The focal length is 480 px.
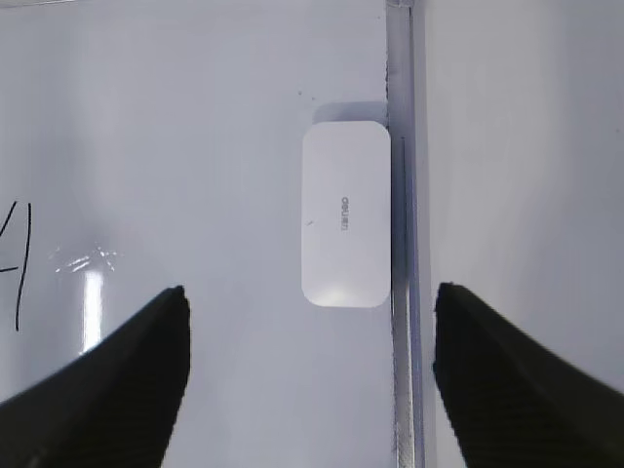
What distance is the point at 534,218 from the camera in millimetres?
347

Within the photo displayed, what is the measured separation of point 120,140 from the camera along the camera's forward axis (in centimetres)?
39.0

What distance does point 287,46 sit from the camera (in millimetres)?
373

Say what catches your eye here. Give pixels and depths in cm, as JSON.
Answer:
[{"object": "eraser", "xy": [346, 215], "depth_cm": 36.2}]

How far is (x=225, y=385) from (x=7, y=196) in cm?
24.1

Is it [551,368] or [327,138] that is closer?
[551,368]

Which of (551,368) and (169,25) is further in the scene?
(169,25)

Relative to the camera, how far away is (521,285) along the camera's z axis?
1.139 feet

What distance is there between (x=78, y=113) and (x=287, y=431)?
303 millimetres

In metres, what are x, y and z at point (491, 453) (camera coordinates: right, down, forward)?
(0.032, 0.044, 0.088)

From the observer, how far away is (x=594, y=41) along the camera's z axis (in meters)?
0.346

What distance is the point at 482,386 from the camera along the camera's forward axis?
0.092 metres

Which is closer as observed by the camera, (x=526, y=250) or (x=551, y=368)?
(x=551, y=368)

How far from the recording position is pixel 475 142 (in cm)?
35.5

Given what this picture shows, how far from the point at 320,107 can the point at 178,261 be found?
164 mm

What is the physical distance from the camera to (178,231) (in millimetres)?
381

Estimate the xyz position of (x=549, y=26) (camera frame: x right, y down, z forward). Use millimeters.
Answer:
(171, -138, 350)

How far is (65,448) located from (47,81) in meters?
0.413
